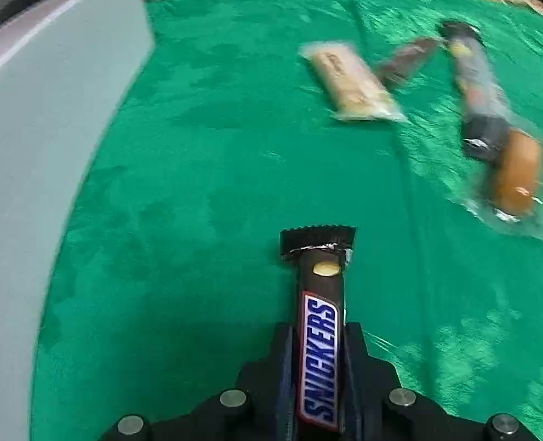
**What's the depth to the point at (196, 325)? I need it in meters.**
0.133m

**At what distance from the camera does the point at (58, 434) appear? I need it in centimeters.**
10.7cm

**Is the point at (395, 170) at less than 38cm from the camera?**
yep

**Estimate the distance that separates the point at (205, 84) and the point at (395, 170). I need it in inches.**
6.2in

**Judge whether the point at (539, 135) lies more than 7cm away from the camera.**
yep

